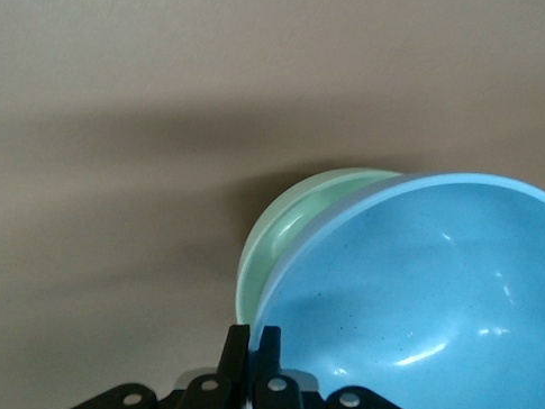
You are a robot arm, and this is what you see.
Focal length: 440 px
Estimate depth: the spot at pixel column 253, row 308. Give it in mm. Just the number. 207
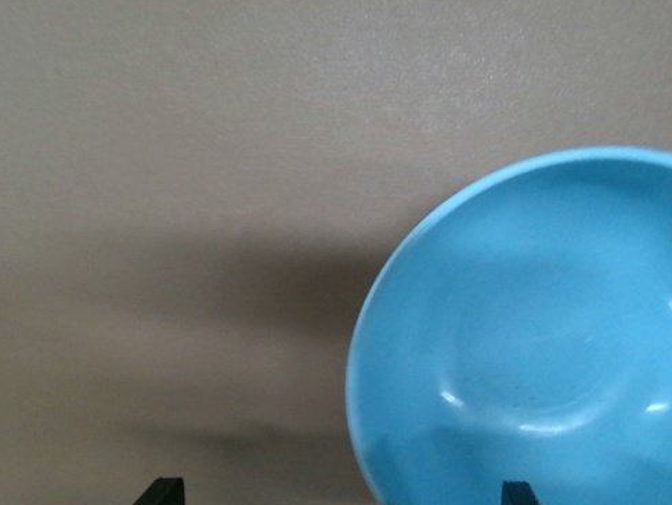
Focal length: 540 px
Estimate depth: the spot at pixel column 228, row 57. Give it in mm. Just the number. 191
